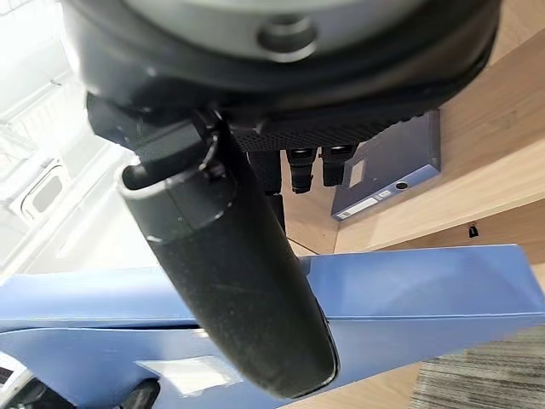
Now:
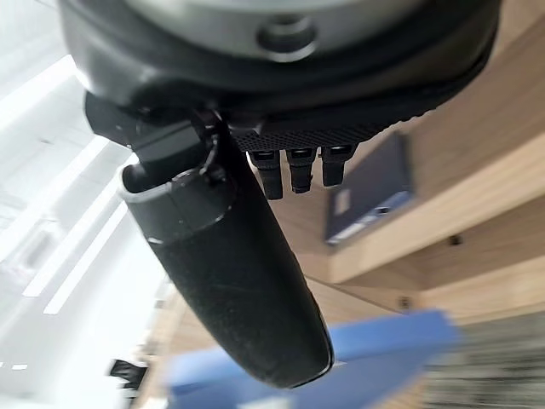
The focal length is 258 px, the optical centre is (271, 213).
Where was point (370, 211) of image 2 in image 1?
[385, 186]
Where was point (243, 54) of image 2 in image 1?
on the gripper
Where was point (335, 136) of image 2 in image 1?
on the gripper
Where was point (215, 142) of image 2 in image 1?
on the gripper
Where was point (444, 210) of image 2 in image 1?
[474, 189]
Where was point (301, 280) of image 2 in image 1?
on the gripper
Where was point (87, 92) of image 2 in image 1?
on the gripper
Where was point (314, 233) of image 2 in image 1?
[320, 204]
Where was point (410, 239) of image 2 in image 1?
[427, 220]
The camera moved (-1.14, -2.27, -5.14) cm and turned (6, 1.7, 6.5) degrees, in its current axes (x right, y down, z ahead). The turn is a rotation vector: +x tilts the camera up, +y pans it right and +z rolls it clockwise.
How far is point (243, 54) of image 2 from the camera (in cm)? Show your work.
Match in image 1: it moves with the camera, so can't triangulate
Depth ≈ 4.4 cm
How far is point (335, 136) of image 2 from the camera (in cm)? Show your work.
Match in image 1: it moves with the camera, so can't triangulate
Depth ≈ 7.4 cm
